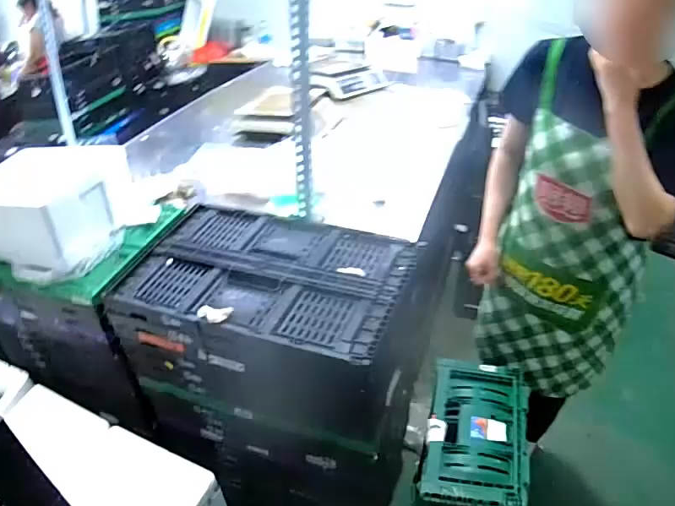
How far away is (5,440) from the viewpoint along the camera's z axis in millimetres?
535

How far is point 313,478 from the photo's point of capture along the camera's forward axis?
1245 millimetres

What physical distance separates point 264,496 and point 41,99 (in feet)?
11.152

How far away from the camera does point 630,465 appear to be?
1927 millimetres

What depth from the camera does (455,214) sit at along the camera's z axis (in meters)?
2.460

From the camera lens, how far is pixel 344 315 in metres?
0.982

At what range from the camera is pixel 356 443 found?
1.026 m

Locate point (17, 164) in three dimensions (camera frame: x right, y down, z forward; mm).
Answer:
(-905, -296, 1261)

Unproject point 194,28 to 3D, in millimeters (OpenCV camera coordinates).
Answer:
(-1202, -1949, 3993)

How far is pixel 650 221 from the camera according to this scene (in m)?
0.813

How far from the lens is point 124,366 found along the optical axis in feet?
4.060

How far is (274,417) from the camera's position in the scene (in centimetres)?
108.9

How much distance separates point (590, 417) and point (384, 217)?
1.534m

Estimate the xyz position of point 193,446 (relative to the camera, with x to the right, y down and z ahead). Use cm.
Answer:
(-42.0, 53.8, 136.8)

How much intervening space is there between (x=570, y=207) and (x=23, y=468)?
1.065 m

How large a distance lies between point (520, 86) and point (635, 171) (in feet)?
1.247
